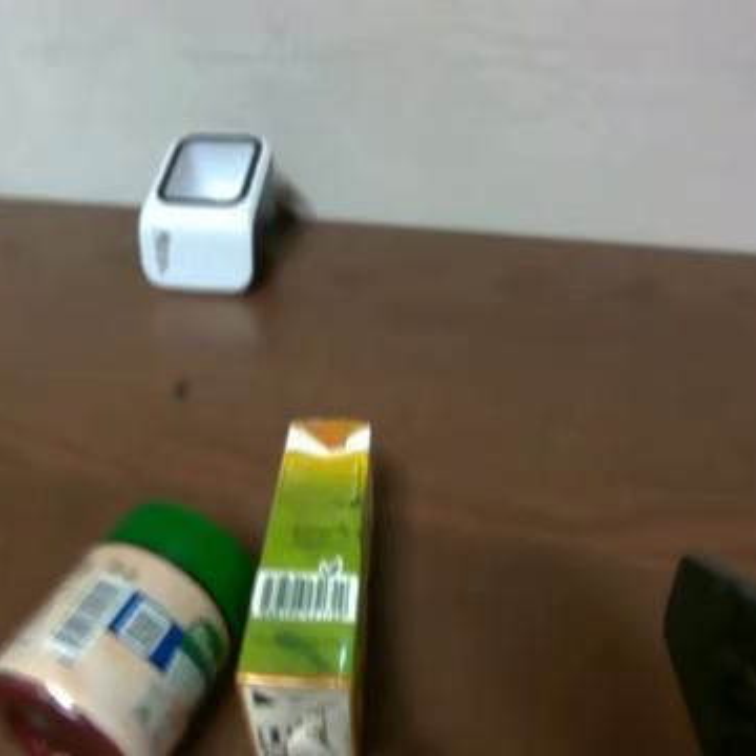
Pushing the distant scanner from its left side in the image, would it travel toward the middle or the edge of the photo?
the middle
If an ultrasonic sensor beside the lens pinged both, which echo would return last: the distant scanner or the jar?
the distant scanner
